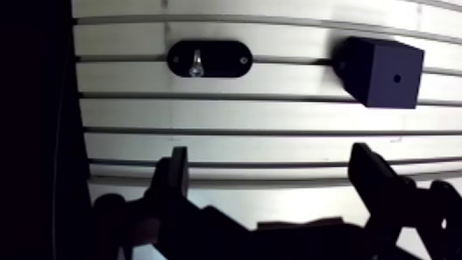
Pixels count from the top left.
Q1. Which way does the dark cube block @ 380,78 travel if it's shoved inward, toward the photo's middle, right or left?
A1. left

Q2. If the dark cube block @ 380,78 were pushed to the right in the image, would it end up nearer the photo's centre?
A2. no

